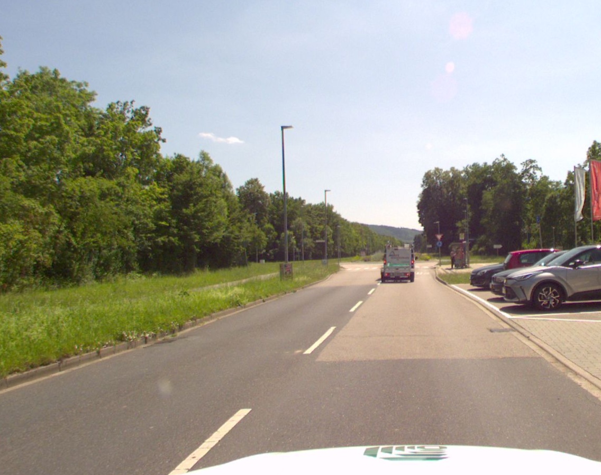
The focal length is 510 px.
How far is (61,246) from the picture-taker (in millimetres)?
30053

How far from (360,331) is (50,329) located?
5339mm

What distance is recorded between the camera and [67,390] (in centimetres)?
723

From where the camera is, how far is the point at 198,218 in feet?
136

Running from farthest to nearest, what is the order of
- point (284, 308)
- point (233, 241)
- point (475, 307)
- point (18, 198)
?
point (233, 241) → point (18, 198) → point (284, 308) → point (475, 307)

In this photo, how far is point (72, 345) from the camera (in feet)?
30.3

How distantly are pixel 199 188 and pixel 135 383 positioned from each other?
3661 cm

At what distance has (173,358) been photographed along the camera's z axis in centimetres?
895

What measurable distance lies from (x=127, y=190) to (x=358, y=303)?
2551 cm

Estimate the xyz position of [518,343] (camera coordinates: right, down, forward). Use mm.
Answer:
(3712, 1774, 8141)

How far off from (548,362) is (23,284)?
83.5 ft

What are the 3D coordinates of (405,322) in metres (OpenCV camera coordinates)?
(2.44, 1.91, 11.37)

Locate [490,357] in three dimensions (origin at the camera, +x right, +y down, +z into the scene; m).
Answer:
(2.78, 1.73, 7.04)

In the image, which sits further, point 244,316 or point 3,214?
point 3,214

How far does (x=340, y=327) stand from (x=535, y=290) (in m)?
4.88

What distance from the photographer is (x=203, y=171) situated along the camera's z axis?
152 ft

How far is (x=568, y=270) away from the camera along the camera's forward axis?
11.4 meters

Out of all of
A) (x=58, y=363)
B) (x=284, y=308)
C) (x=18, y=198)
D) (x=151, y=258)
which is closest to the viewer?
(x=58, y=363)

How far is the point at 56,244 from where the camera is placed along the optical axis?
101 ft

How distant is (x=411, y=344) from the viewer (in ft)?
27.4

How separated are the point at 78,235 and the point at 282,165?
11.2m

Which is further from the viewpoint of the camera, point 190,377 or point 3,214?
point 3,214

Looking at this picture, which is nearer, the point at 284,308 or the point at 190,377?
the point at 190,377
